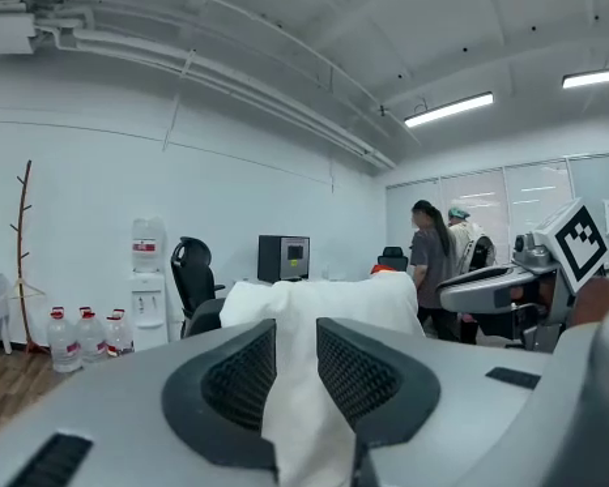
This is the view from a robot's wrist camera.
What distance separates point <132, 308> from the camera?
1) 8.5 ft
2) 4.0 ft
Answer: 2
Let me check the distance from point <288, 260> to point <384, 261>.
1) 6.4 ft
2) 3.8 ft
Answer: 1
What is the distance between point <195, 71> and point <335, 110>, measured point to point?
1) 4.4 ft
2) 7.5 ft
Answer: 2
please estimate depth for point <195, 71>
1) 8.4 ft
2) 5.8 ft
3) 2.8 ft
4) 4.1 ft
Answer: 4
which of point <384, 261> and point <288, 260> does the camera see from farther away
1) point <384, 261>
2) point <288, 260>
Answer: 1
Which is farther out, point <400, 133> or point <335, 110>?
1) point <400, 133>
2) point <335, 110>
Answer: 1
